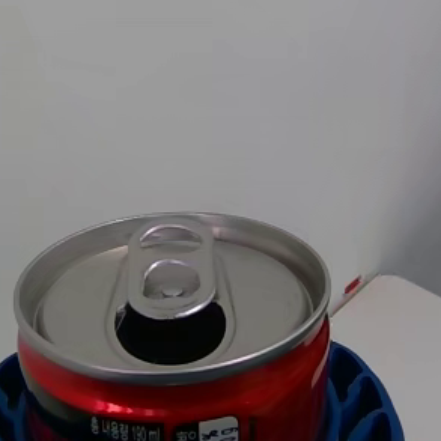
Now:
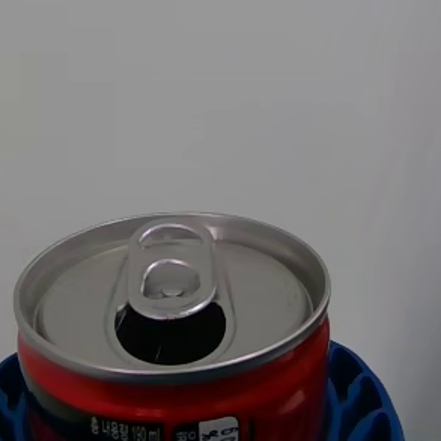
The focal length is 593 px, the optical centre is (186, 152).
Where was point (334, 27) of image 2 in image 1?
out of view
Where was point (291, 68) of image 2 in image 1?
[346, 26]
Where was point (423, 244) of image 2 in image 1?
[432, 125]
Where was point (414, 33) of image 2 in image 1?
out of view
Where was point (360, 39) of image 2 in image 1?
out of view
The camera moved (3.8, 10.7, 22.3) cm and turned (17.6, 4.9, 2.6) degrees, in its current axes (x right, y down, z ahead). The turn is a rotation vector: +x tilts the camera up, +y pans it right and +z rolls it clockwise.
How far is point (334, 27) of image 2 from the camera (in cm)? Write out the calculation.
Same point in image 1: out of view, so can't triangulate
Estimated depth ≈ 40.6 cm
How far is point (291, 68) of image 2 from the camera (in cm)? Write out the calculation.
Same point in image 1: (346, 26)
Lens distortion: small
Without the rotation = (346, 26) rotated by (-17.6, -4.9, -2.6) degrees = (288, 205)
Parallax in y = 205 - 68 = 137 px
Pixels from centre = 205 - 152 = 53 px
Depth = (focal length · move down - pixels from centre · move ahead) / parallax = (593 · 10.7 - 53 · 22.3) / 137 = (6345.1 - 1181.9) / 137 = 5163.2 / 137 = 37.7 cm
